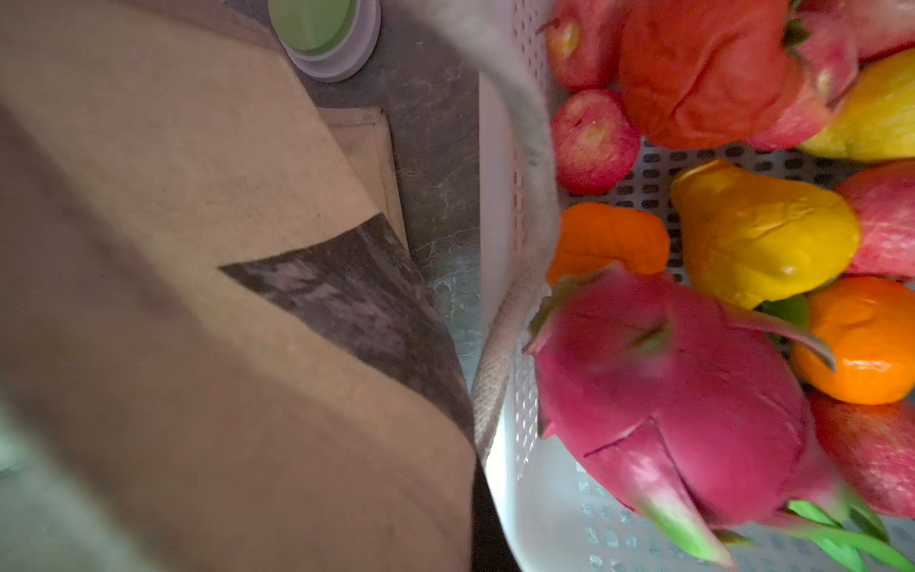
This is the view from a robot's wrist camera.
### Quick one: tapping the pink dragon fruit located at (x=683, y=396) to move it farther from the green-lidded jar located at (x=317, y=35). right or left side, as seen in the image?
left

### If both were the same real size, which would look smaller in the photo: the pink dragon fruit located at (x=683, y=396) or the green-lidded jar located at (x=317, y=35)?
the green-lidded jar

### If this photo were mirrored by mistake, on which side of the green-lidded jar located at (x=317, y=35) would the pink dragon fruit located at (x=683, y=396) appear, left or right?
left

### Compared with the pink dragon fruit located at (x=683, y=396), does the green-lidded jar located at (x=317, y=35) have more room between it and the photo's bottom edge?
yes

